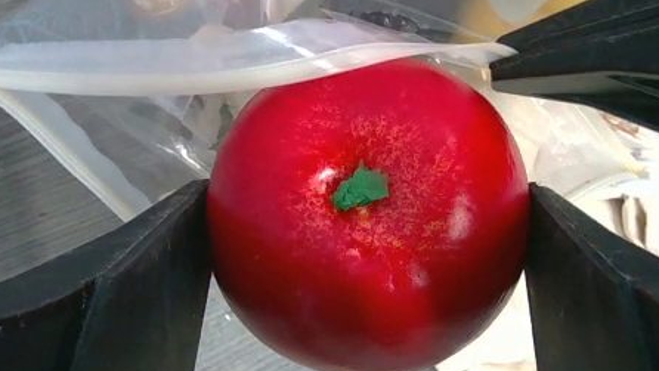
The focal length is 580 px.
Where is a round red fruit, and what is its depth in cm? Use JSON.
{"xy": [370, 195], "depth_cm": 10.9}
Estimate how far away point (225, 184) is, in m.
0.12
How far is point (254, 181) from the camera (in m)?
0.11
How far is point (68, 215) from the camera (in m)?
0.24
